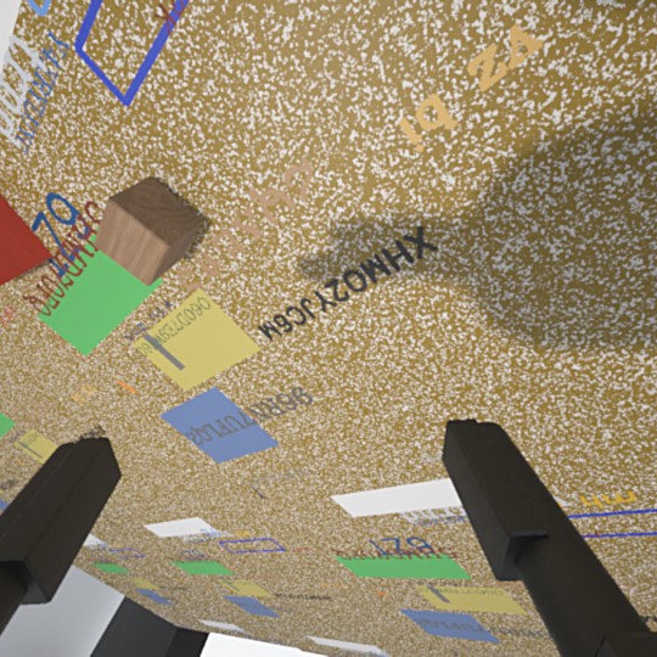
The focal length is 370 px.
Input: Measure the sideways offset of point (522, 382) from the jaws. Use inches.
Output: right 5
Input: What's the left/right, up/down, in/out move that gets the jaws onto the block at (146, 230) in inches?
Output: left 2, up 2 and forward 3
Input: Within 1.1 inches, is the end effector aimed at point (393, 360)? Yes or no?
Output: no
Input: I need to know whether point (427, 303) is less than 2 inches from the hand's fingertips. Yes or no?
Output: no
